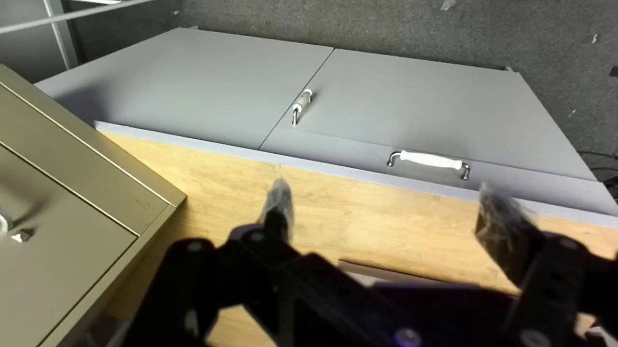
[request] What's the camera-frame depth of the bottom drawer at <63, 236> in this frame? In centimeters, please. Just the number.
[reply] 48.7
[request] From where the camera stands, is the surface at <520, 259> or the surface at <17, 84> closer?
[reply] surface at <520, 259>
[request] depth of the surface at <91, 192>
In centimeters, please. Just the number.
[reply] 53.8
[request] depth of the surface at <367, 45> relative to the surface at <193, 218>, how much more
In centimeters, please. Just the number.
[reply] 55.8
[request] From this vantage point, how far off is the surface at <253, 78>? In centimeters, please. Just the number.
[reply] 87.1
